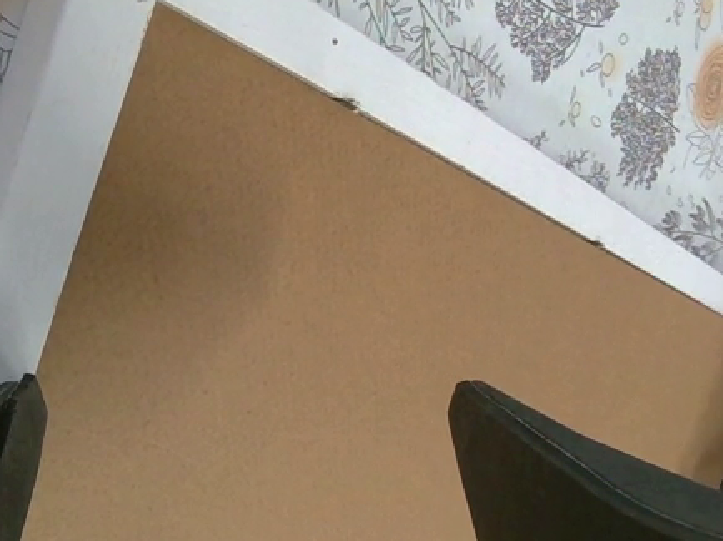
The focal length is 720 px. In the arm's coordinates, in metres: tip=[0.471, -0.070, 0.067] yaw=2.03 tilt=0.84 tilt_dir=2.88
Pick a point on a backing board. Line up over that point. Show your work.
Backing board: pixel (330, 358)
Where the gripper would land: (164, 343)
Gap right in the picture ≈ 0.054 m
Gap up in the picture ≈ -0.015 m
Picture right, in the arm's axes = (cos(yaw), sin(yaw)) = (cos(2.03), sin(2.03)) = (-0.443, 0.896)
Picture up, in the arm's axes = (-sin(yaw), cos(yaw)) = (-0.896, -0.443)
Move = gap right × picture right + gap up × picture up = 0.054 × (-0.443, 0.896) + (-0.015) × (-0.896, -0.443) = (-0.010, 0.055) m
Goal = tip + move = (0.471, -0.070) + (-0.010, 0.055) = (0.461, -0.015) m
Length of the move = √((-0.010)² + 0.055²) = 0.056 m
Lined up to begin with (within 0.02 m)? 0.056 ≥ 0.02, so no
